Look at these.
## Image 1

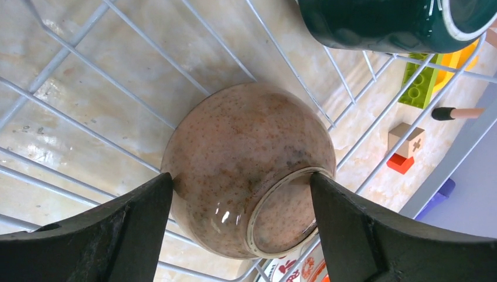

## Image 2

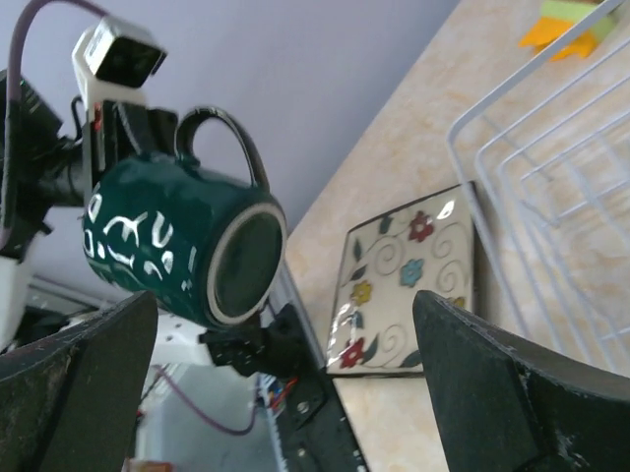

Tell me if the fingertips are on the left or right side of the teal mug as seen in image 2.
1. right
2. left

1

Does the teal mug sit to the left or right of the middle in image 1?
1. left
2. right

2

